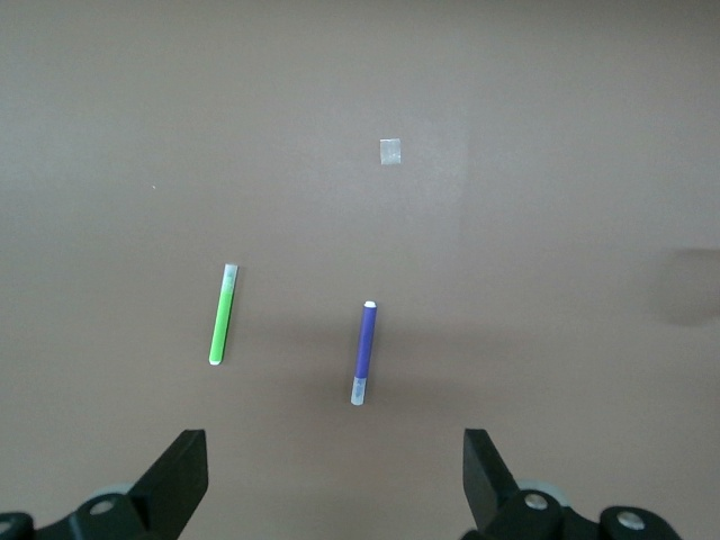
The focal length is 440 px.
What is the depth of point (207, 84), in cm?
53.7
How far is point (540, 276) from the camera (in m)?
0.53
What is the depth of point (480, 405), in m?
0.55
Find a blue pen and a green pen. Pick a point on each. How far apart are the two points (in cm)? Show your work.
Blue pen: pixel (368, 312), depth ≈ 53.9 cm
Green pen: pixel (231, 269), depth ≈ 55.3 cm
Gap in the image plane ≈ 18.2 cm
Depth gap = 55.3 − 53.9 = 1.4 cm
Distance = √(gap in the image plane² + depth gap²) = √(18.2² + 1.4²) = 18.3 cm
